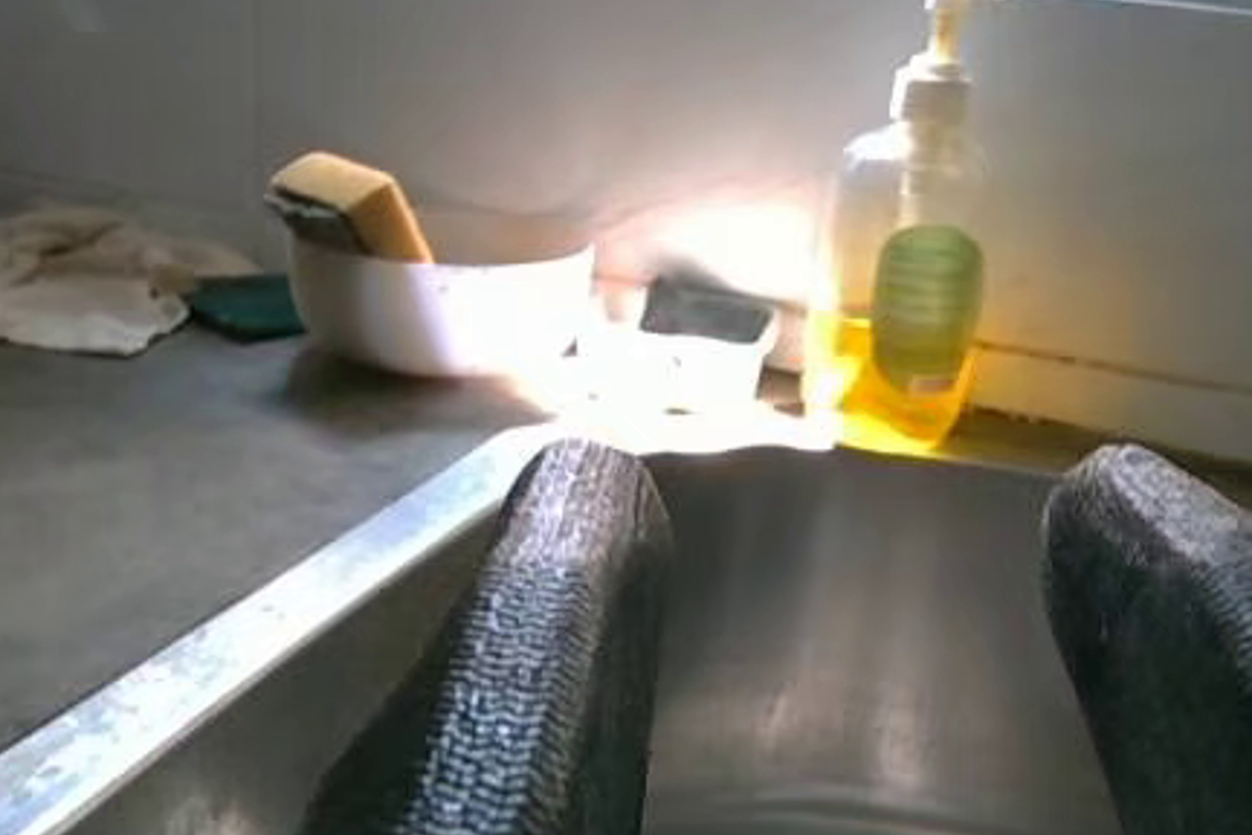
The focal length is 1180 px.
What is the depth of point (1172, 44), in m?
0.496
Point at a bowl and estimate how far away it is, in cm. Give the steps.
Location: (482, 314)
Endpoints: (294, 294), (589, 294)
Apparent span = 589 - 294 = 295 px
True span ≈ 12.6 cm
Distance = focal length × true span / apparent span = 1180 × 12.6 / 295 = 50.4 cm
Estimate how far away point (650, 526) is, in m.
0.091
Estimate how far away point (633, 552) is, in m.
0.084
